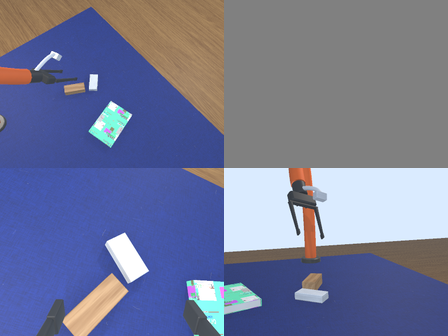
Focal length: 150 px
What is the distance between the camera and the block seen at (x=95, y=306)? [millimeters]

227 millimeters.

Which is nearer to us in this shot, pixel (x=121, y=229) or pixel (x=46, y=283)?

Pixel (x=46, y=283).

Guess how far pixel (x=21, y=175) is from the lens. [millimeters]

306 millimeters.

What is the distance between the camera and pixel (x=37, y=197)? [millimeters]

300 millimeters.

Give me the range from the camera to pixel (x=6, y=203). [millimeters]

282 millimeters.

